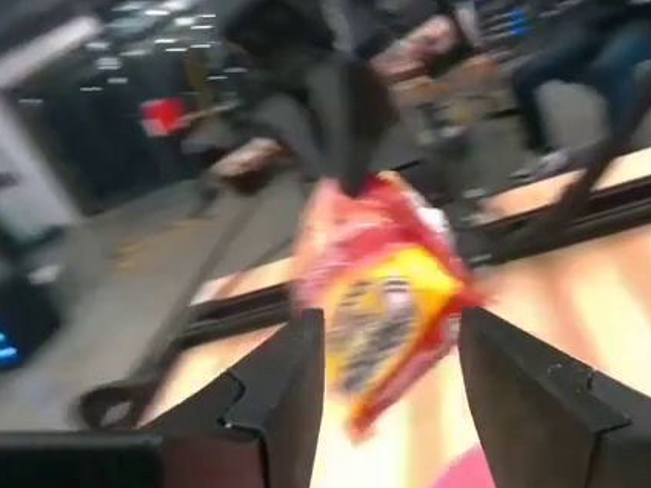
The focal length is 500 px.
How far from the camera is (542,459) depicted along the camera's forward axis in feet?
0.228

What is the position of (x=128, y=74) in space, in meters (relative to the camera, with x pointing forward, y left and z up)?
(4.691, 1.812, 1.564)

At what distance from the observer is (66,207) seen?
515.8 centimetres

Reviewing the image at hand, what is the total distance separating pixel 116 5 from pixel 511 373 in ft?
17.097

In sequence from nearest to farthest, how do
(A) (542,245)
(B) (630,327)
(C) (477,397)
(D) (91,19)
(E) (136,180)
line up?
(C) (477,397) < (B) (630,327) < (A) (542,245) < (D) (91,19) < (E) (136,180)

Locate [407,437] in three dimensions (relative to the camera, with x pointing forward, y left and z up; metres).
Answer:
(0.414, -0.069, -0.163)

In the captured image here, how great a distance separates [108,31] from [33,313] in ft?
8.472

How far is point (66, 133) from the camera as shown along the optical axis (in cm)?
497.5

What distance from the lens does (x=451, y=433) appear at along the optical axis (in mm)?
398

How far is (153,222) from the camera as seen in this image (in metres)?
5.172

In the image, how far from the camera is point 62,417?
2577 mm

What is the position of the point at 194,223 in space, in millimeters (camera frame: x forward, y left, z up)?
(4767, 1222, 188)

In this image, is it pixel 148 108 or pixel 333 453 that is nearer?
pixel 333 453

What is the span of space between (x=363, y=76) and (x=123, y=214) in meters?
5.431

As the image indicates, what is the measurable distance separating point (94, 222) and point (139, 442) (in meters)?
5.783

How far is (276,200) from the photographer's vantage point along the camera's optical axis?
166.71 inches

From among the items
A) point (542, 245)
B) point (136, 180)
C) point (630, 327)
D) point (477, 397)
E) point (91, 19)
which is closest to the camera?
point (477, 397)

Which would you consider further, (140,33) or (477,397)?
(140,33)

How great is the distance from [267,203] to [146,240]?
1402 mm

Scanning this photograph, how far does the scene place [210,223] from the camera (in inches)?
178.71

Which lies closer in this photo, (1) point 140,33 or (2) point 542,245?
(2) point 542,245

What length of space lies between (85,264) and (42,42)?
205.2 cm

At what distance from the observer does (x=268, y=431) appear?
5.9cm
